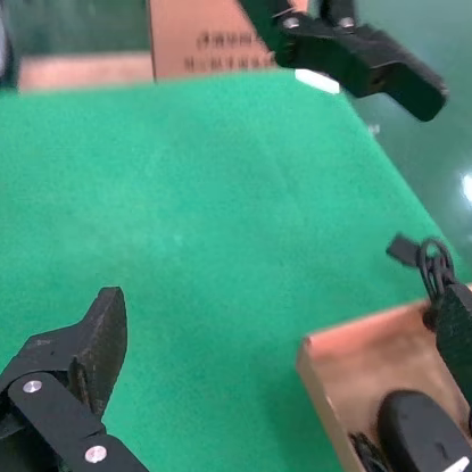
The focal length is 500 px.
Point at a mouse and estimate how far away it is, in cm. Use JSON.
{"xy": [428, 437], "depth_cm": 37.3}
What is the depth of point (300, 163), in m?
0.634
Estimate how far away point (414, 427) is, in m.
0.376
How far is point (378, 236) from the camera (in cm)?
56.2
